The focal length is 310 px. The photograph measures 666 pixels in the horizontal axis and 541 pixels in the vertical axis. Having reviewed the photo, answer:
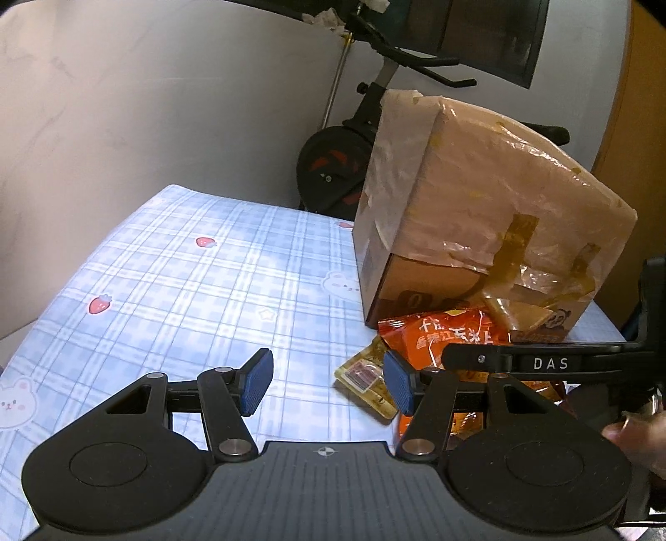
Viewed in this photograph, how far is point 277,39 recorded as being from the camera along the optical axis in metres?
0.956

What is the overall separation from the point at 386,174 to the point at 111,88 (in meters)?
0.856

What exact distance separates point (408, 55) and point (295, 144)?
73.8cm

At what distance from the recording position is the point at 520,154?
0.194 m

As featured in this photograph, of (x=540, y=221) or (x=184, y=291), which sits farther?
(x=184, y=291)

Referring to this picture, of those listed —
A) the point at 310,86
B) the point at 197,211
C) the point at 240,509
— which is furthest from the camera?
the point at 310,86

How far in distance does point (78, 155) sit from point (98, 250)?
0.610m

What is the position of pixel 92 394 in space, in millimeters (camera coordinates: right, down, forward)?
(-182, 87, 178)

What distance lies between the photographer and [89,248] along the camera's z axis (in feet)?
2.597

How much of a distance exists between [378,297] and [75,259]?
97.8 cm

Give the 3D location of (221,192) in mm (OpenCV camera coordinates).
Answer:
(-433, -364, 1189)

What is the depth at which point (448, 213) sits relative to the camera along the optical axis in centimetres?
23.1

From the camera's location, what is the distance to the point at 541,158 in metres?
0.193

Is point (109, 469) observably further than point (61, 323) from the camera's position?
No

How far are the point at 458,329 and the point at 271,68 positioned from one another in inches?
48.67

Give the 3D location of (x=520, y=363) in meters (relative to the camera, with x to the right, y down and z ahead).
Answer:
(0.114, 0.049, 0.155)

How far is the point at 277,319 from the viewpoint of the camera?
293mm

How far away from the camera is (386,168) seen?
0.982 feet

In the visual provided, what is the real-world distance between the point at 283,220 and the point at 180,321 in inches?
9.87

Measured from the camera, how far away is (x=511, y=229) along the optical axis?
235 mm

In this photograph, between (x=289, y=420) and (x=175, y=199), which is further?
(x=175, y=199)

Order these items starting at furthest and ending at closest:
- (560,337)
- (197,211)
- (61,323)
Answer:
(197,211) > (560,337) > (61,323)

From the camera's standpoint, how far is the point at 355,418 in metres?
0.222
